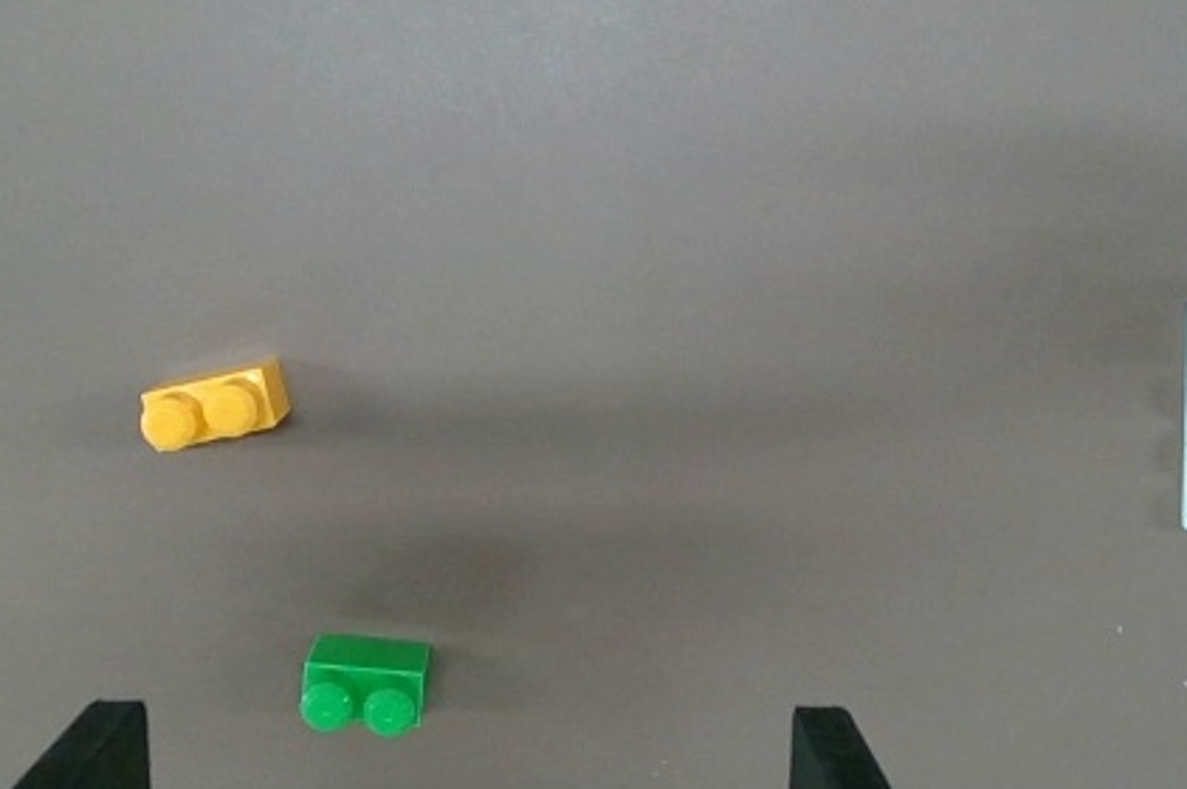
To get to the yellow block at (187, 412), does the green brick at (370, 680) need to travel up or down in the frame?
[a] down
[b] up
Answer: b
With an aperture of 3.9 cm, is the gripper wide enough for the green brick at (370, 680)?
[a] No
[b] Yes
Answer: a
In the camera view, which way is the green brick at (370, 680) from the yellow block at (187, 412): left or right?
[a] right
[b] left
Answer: a
